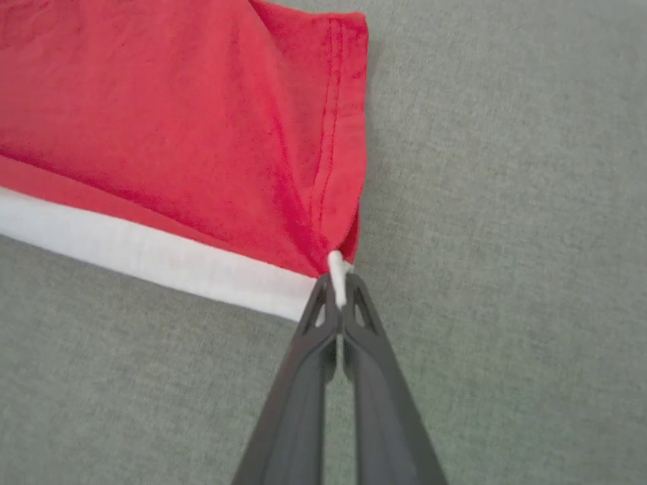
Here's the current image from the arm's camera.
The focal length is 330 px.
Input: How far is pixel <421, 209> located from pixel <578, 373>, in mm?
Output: 91 mm
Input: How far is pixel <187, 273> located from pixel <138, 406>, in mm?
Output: 55 mm
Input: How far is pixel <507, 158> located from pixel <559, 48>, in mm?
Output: 88 mm
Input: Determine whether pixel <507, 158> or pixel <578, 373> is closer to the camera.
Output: Pixel <578, 373>
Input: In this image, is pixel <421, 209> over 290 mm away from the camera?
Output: No
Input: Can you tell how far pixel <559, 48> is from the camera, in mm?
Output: 181 mm
